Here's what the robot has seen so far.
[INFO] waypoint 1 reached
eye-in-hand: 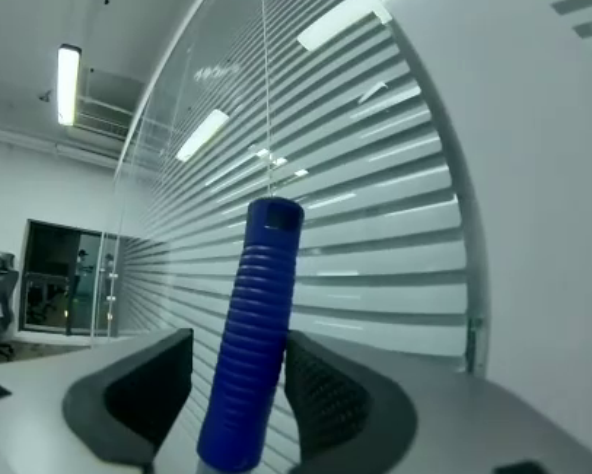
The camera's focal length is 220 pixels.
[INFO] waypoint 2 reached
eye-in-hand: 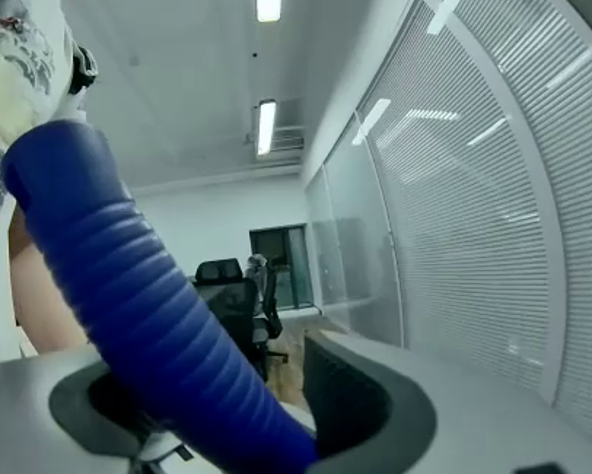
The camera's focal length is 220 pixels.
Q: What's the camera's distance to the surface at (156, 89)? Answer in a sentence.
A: The camera's distance to the surface at (156, 89) comes out to 7.7 feet.
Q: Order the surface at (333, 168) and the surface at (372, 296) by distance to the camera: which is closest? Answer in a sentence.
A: Measured from the camera, the closer of the surface at (333, 168) and the surface at (372, 296) is the surface at (372, 296).
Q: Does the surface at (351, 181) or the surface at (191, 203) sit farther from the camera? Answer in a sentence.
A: For the surface at (351, 181) versus the surface at (191, 203), the deeper object is the surface at (191, 203).
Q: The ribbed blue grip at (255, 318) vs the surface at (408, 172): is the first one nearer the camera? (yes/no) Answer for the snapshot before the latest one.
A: Yes
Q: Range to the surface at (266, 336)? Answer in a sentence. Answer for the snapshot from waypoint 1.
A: The surface at (266, 336) appears at a camera distance of 0.3 feet.
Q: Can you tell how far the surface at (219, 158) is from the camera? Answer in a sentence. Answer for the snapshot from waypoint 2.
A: The surface at (219, 158) appears at a camera distance of 14.1 feet.
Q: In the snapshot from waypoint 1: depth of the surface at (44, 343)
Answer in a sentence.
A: The distance from the camera to the surface at (44, 343) is 5.5 feet.
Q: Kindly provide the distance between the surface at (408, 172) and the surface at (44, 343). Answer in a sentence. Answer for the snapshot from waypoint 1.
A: The distance of the surface at (408, 172) from the surface at (44, 343) is about 13.7 feet.
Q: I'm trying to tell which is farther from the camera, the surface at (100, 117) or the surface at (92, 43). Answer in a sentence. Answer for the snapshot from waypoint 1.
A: Of the surface at (100, 117) and the surface at (92, 43), the one sitting further away is the surface at (100, 117).
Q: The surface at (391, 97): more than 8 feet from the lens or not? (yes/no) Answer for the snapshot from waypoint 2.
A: No
